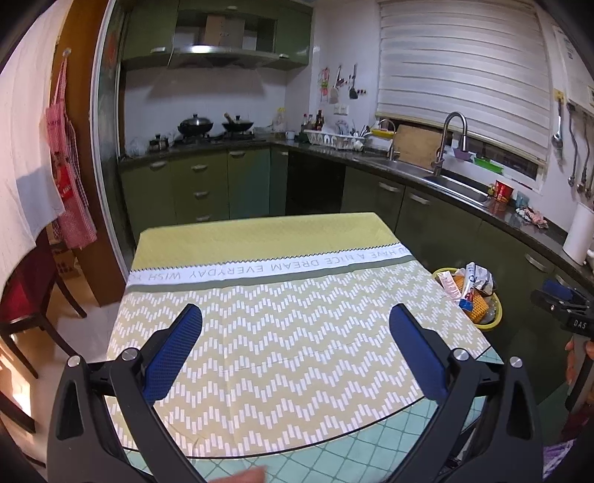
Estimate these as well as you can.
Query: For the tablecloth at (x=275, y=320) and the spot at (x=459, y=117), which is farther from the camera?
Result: The spot at (x=459, y=117)
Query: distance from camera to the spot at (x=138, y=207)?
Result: Approx. 1.43 metres
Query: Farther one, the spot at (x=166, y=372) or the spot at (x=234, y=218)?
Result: The spot at (x=234, y=218)
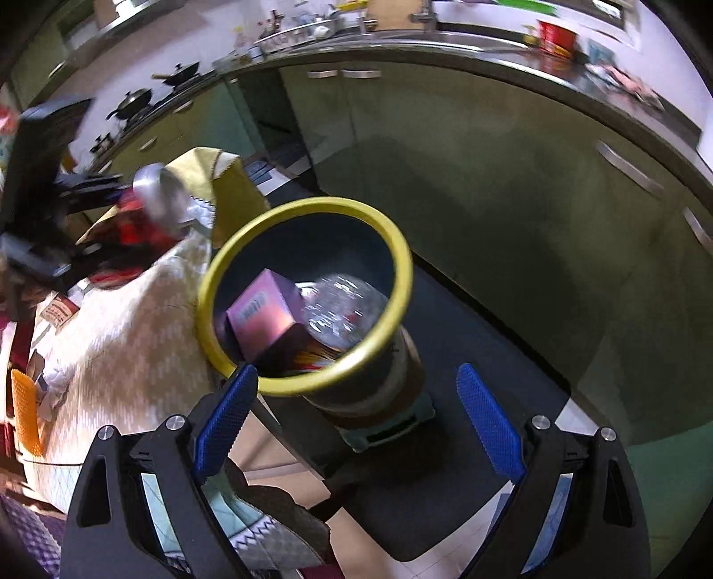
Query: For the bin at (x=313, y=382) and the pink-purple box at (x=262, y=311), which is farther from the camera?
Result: The pink-purple box
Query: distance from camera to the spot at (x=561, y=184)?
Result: Approx. 0.35 metres
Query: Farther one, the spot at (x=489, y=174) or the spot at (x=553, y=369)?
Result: The spot at (x=553, y=369)
